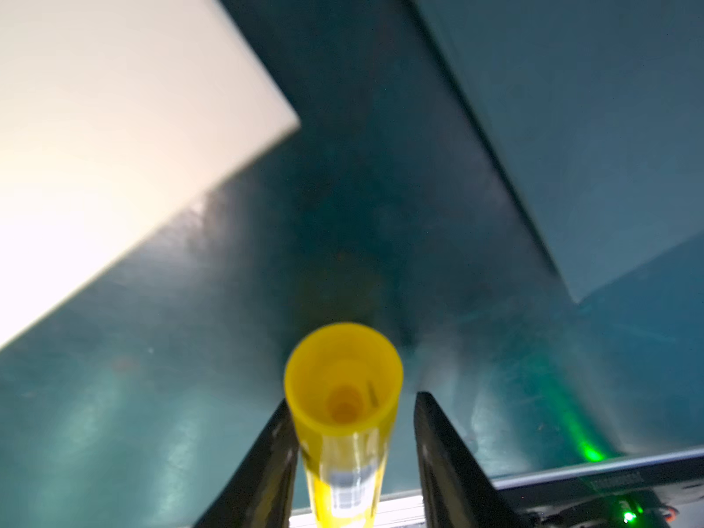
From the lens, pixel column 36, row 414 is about 9 centimeters away.
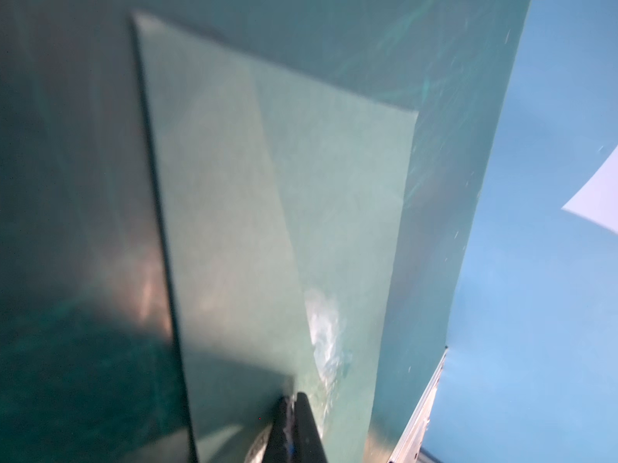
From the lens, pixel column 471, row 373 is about 43 centimeters away.
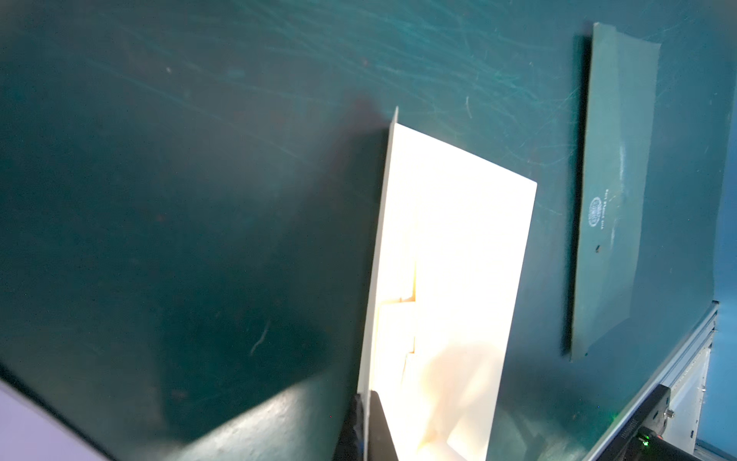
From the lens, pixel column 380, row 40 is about 10 centimeters away.
